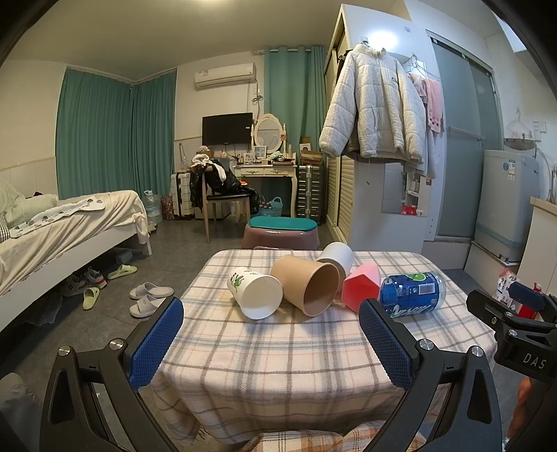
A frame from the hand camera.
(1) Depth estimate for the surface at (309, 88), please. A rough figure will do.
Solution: 2.3 m
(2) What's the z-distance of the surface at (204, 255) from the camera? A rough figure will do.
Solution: 1.7 m
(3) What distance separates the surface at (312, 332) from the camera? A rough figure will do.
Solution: 0.3 m
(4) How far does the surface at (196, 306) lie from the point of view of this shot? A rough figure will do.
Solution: 0.3 m
